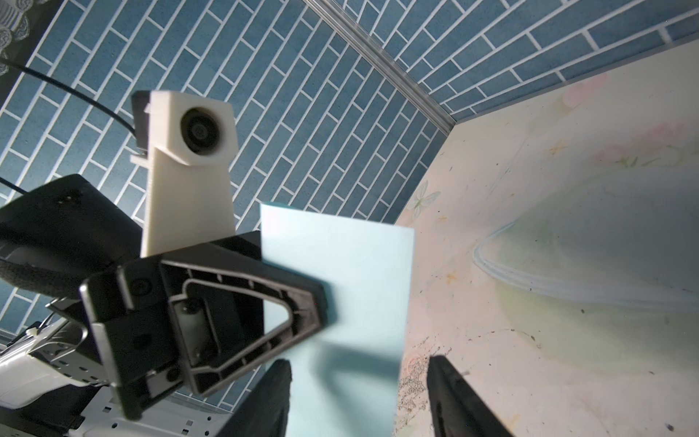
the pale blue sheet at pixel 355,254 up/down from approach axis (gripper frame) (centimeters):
up: 4
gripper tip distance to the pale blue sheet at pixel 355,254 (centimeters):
4
